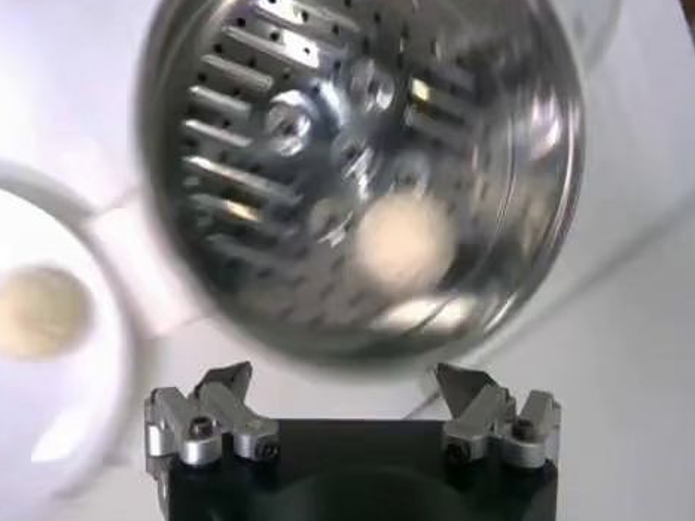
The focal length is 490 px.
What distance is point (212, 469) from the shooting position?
0.136 metres

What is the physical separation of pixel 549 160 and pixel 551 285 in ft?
0.943

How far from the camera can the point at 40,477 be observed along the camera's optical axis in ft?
1.430

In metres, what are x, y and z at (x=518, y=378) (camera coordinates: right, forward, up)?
(0.205, 0.599, -0.143)

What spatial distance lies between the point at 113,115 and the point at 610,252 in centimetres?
59.6

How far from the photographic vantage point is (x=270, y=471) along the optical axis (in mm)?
136

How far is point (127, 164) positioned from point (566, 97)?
377 mm

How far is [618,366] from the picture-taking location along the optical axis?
642 mm

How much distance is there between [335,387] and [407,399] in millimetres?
87

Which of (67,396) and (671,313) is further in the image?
(671,313)

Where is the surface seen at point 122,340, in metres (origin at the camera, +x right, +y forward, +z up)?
(-0.212, 0.448, -0.075)

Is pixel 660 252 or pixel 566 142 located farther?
pixel 660 252

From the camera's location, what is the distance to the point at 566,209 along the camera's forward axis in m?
0.349

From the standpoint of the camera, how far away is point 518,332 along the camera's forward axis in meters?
0.596

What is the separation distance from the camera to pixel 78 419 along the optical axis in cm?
44.4

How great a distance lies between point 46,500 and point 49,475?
2.4 cm

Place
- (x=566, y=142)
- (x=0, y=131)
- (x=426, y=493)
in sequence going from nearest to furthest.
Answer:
1. (x=426, y=493)
2. (x=566, y=142)
3. (x=0, y=131)

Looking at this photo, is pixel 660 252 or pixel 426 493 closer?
pixel 426 493

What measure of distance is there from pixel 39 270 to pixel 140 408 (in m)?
0.159

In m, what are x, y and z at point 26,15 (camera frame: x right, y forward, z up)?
(-0.287, 0.415, 0.218)

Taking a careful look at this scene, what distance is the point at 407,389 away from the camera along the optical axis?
557 millimetres

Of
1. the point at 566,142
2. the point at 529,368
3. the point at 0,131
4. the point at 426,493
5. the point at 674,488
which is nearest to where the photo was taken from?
the point at 426,493

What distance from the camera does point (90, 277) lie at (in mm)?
432
